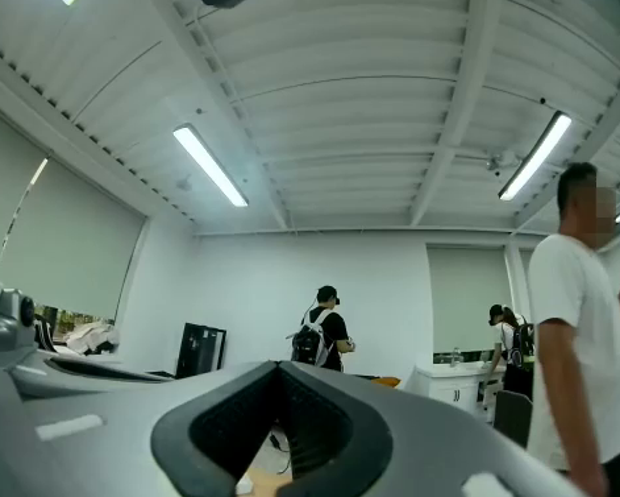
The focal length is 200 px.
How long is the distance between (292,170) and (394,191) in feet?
4.214

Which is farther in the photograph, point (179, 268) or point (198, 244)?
point (198, 244)

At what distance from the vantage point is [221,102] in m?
1.329

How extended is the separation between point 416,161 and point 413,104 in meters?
0.664

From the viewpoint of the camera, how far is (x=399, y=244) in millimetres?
2873

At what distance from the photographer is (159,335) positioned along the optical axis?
2523 mm

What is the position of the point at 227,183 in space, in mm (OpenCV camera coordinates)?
(-833, -678, 1890)

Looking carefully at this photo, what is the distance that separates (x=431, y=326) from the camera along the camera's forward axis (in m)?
2.354

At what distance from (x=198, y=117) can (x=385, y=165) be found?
6.329ft

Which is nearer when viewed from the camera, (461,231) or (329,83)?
(329,83)

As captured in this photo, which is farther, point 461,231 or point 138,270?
point 461,231

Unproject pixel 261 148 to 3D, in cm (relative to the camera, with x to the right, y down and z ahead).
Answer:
(-47.6, -104.0, 190.8)

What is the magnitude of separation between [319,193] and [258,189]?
793mm

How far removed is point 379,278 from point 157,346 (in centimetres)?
363.6

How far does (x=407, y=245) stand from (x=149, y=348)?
14.066 ft

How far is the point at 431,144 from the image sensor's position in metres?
1.722

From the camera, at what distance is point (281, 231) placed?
3116mm

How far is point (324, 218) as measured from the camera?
3042mm

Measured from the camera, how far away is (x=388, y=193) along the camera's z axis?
2472mm

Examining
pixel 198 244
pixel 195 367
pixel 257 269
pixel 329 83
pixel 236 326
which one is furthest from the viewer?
pixel 198 244

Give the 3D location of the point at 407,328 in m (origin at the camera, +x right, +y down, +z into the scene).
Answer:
(1.296, 1.019, 2.397)

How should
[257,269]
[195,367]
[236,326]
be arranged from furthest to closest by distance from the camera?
1. [257,269]
2. [236,326]
3. [195,367]

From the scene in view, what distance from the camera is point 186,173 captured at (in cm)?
220.2
